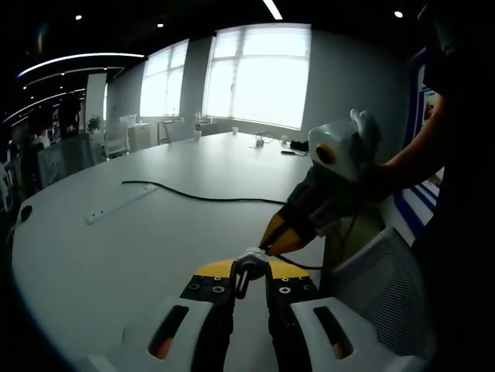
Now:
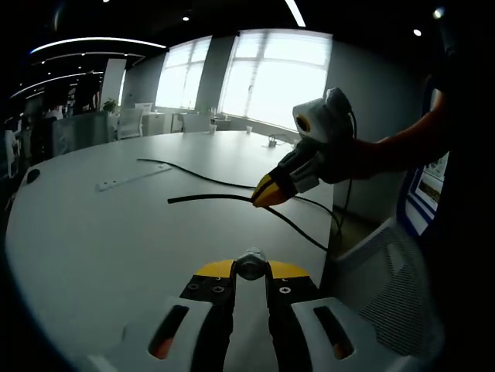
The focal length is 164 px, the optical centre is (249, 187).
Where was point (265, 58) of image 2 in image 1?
[245, 55]
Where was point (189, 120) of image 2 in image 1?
[174, 129]
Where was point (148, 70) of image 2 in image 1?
[129, 81]
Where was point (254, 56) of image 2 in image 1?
[233, 54]
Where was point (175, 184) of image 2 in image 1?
[163, 206]
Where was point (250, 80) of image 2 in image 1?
[231, 80]
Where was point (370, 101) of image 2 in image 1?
[355, 87]
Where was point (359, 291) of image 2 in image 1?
[357, 303]
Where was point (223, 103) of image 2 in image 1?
[207, 106]
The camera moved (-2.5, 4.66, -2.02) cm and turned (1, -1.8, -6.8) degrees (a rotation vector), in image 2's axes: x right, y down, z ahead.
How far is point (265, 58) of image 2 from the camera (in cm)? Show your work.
In image 1: (245, 55)
Lens distortion: too large to triangulate
Depth ~ 225.8 cm
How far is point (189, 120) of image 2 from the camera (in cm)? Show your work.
In image 1: (174, 129)
Lens distortion: too large to triangulate
Depth ~ 140.4 cm
